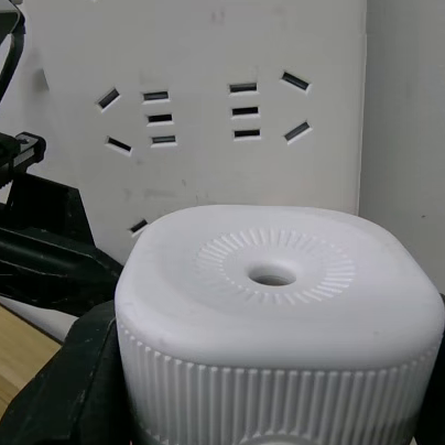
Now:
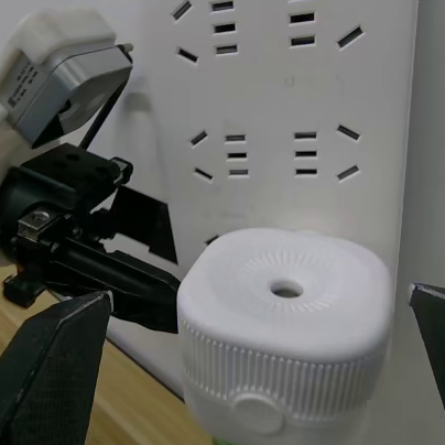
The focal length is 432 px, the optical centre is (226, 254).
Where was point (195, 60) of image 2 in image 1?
out of view
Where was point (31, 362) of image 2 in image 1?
on the gripper
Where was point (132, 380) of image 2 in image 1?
hidden
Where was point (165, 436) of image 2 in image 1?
hidden
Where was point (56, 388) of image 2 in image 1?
on the gripper
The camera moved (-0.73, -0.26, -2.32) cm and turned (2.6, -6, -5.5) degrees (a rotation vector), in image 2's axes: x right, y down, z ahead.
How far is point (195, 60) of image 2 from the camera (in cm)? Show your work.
Same point in image 1: out of view, so can't triangulate
Estimated depth ~ 15.3 cm
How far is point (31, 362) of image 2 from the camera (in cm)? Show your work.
Same point in image 1: it moves with the camera, so can't triangulate
Estimated depth ~ 6.7 cm
